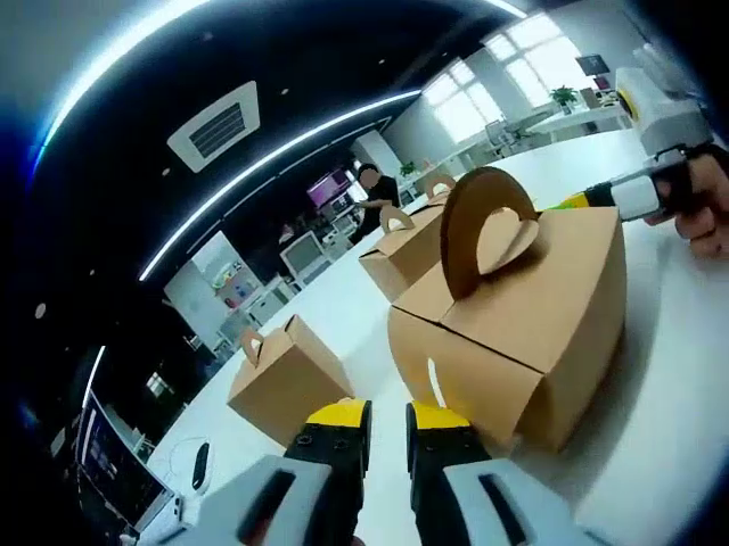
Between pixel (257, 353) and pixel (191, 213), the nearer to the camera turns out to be pixel (257, 353).
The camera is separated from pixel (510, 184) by 9.1 cm.
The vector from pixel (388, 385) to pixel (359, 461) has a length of 14.4 cm.
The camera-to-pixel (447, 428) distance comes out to 7.8 cm.
